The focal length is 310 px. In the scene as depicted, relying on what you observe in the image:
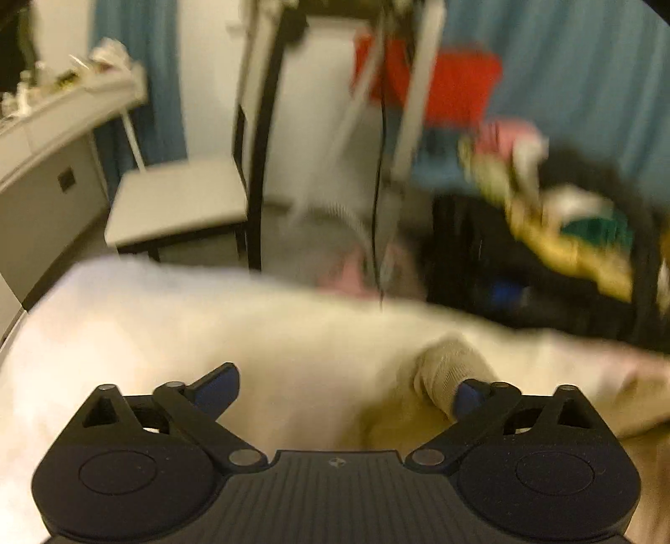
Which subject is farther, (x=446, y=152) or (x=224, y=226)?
(x=446, y=152)

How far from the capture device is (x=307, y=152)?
1.093 m

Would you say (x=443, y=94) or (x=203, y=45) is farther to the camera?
(x=203, y=45)

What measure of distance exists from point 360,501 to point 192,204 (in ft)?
2.311

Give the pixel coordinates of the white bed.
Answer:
[175,334]

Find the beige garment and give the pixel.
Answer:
(450, 370)

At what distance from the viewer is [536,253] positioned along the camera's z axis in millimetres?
571

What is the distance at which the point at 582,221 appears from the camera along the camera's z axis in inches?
22.33

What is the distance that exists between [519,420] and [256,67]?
73.8cm

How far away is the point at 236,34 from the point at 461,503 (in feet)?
4.203

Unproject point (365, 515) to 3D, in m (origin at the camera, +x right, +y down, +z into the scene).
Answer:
(0.005, 0.040, 0.044)

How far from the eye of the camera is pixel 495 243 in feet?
2.032

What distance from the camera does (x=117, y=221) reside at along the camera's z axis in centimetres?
56.4

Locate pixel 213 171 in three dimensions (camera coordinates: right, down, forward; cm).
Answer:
(-33.0, -30.4, 73.2)

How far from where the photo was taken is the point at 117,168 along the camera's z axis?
1.068 meters

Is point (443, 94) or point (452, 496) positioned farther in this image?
point (443, 94)

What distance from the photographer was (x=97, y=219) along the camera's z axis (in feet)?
3.795

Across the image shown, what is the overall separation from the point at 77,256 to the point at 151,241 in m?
0.847

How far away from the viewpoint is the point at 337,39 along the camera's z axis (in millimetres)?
780
